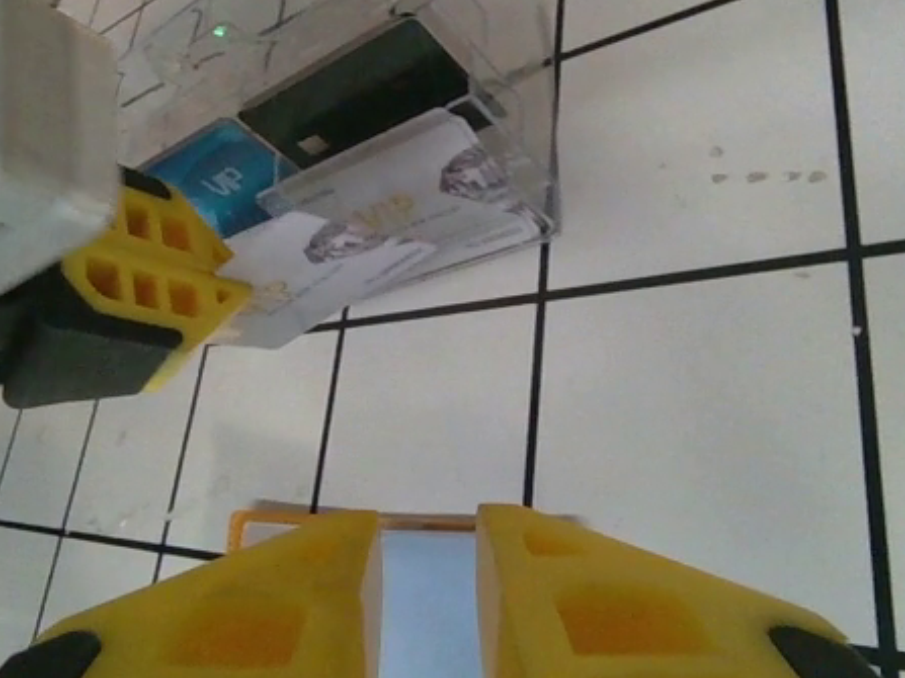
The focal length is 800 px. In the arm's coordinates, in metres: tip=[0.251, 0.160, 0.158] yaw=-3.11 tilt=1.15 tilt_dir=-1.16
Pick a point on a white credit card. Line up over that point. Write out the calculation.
White credit card: pixel (308, 266)
Going straight down, the gripper lands at: (826, 642)
Gap right in the image ≈ -0.089 m
Gap up in the image ≈ 0.100 m
Image right, in the arm's axes = (cos(yaw), sin(yaw)) = (cos(-3.11), sin(-3.11)) = (-1.000, -0.032)
Image up, in the arm's axes = (-sin(yaw), cos(yaw)) = (0.032, -1.000)
Move = gap right · image right + gap up · image up = -0.089 · (-1.000, -0.032) + 0.100 · (0.032, -1.000) = (0.092, -0.097) m
Goal = tip + move = (0.251, 0.160) + (0.092, -0.097) = (0.343, 0.063) m
Distance to move = √(0.092² + (-0.097)²) = 0.134 m
Lined up before the move (within 0.02 m)? 0.134 ≥ 0.02, so no
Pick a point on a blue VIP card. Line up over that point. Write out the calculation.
Blue VIP card: pixel (221, 166)
Going straight down, the gripper lands at: (826, 642)
Gap right in the image ≈ -0.170 m
Gap up in the image ≈ 0.188 m
Image right, in the arm's axes = (cos(yaw), sin(yaw)) = (cos(-3.11), sin(-3.11)) = (-1.000, -0.032)
Image up, in the arm's axes = (-sin(yaw), cos(yaw)) = (0.032, -1.000)
Move = gap right · image right + gap up · image up = -0.170 · (-1.000, -0.032) + 0.188 · (0.032, -1.000) = (0.176, -0.183) m
Goal = tip + move = (0.251, 0.160) + (0.176, -0.183) = (0.427, -0.023) m
Distance to move = √(0.176² + (-0.183)²) = 0.254 m
Lined up before the move (within 0.02 m)? 0.254 ≥ 0.02, so no
